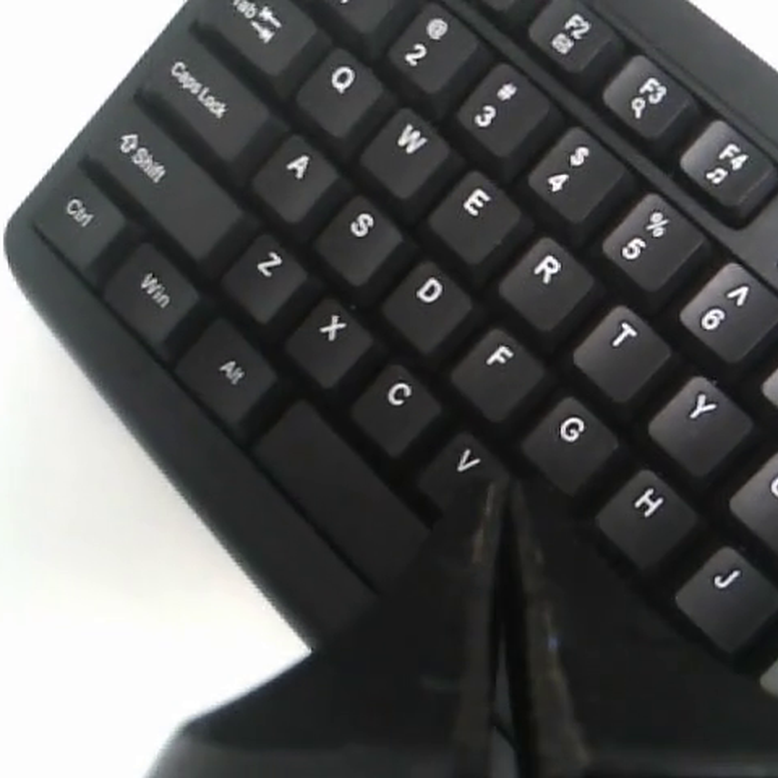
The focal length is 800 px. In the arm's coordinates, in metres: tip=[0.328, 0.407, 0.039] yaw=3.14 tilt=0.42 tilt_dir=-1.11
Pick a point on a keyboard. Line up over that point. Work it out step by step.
Keyboard: pixel (371, 255)
Spot straight below the gripper: (532, 539)
Offset right in the image ≈ -0.034 m
Offset up in the image ≈ 0.054 m
Image right, in the arm's axes = (cos(yaw), sin(yaw)) = (cos(3.14), sin(3.14)) = (-1.000, 0.002)
Image up, in the arm's axes = (-sin(yaw), cos(yaw)) = (-0.002, -1.000)
Move = offset right × image right + offset up × image up = -0.034 × (-1.000, 0.002) + 0.054 × (-0.002, -1.000) = (0.034, -0.054) m
Target = tip + move = (0.328, 0.407) + (0.034, -0.054) = (0.362, 0.353) m
Distance to move = √(0.034² + (-0.054)²) = 0.064 m
Lined up to begin with (within 0.02 m)? 0.064 ≥ 0.02, so no
